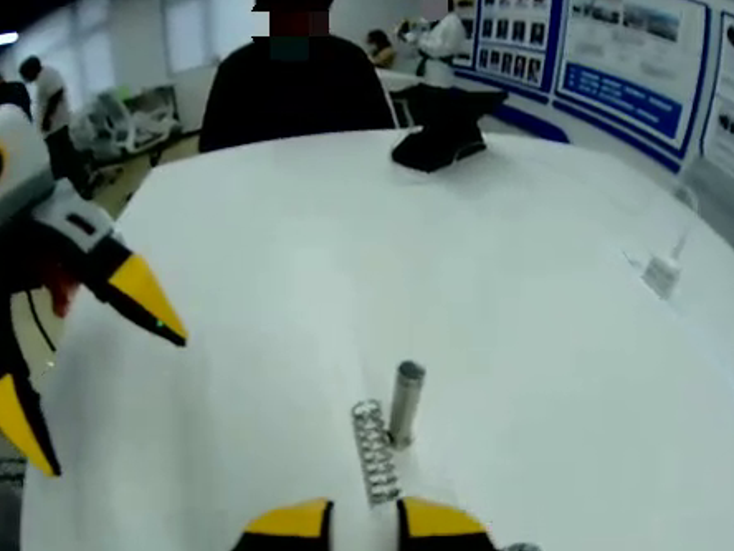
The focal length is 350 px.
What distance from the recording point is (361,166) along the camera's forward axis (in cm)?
47.1

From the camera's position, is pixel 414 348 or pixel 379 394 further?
pixel 414 348

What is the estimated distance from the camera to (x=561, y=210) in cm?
40.5

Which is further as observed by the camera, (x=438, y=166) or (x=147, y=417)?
(x=438, y=166)

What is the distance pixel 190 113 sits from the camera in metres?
3.709

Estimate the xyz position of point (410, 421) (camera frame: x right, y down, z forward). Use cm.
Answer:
(2.0, 6.5, 14.6)

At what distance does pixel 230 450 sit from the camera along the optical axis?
0.502 feet

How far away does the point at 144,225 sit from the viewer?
35.2cm

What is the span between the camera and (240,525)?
0.400 feet

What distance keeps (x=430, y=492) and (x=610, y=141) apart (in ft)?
8.323

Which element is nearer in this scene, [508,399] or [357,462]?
[357,462]

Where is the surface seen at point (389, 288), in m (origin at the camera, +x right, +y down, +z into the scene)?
(0.017, 0.010, 0.260)

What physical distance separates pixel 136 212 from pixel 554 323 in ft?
1.597

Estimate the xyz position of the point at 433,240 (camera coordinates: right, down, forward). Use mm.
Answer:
(61, -33, 316)

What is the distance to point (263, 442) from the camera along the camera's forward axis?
15.9 centimetres

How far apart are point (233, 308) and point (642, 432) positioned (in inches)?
11.79

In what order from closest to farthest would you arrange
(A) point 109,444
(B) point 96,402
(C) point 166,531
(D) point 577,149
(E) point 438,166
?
(C) point 166,531 → (A) point 109,444 → (B) point 96,402 → (E) point 438,166 → (D) point 577,149

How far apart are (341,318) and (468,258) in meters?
0.131

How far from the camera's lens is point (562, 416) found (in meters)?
0.172

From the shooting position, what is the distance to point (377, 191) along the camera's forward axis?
1.325 ft

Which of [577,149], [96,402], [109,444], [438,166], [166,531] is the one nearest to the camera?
[166,531]

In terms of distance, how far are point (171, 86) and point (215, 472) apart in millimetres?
4662

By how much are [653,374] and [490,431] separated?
0.161 meters
